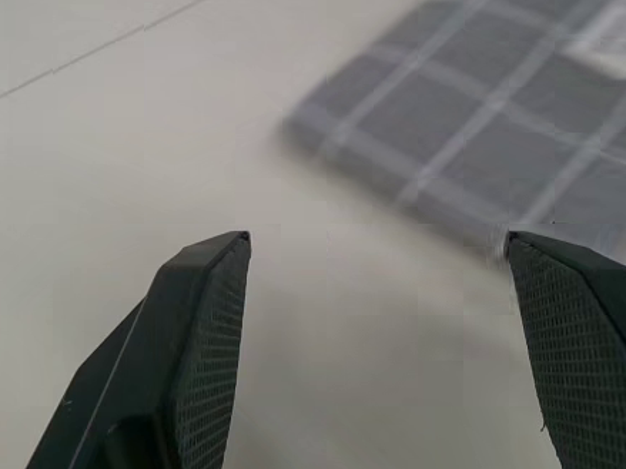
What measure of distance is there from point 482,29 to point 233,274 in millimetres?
196

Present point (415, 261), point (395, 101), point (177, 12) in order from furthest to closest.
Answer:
point (177, 12), point (395, 101), point (415, 261)

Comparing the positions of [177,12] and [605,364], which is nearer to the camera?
[605,364]

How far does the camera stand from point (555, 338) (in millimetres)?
83

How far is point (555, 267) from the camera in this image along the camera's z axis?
3.32 inches

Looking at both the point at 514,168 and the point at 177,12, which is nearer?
the point at 514,168

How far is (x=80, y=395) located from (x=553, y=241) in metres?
0.075

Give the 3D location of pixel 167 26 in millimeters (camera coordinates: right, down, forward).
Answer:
(-73, -104, 277)

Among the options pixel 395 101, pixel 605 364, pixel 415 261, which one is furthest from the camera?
pixel 395 101

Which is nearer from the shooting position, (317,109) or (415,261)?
(415,261)

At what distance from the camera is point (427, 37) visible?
0.238m

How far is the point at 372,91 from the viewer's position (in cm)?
21.9

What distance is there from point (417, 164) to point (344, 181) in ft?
0.084

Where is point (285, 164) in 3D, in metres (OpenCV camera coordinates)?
(-0.010, -0.025, 0.200)

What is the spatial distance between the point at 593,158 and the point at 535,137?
0.81 inches

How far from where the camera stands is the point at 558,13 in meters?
0.240

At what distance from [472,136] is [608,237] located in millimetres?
58

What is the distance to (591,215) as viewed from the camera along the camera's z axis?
0.170 metres

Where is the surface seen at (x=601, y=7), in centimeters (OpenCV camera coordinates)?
(12.7, -10.0, 23.9)

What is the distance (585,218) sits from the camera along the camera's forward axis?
0.170 m

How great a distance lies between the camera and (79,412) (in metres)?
0.063

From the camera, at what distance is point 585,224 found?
0.552 ft

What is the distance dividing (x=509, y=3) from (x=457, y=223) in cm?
13.3
